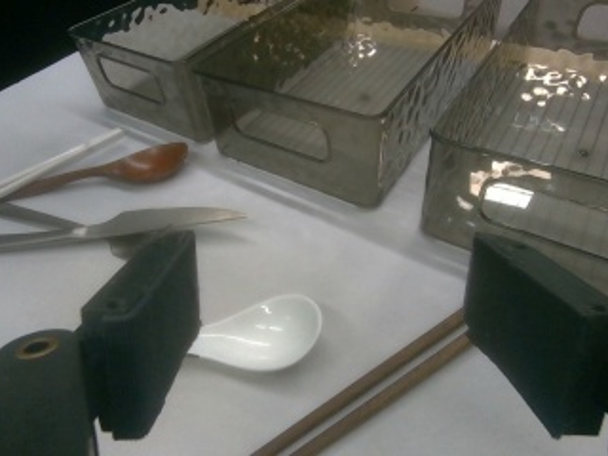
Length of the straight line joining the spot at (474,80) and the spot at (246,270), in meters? 0.188 m
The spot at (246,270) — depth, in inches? 10.5 in
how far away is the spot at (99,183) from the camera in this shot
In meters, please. 0.342 m
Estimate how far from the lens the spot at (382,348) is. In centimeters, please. 22.4 cm
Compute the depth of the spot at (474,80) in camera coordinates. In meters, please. 0.261 m
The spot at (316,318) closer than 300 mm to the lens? Yep
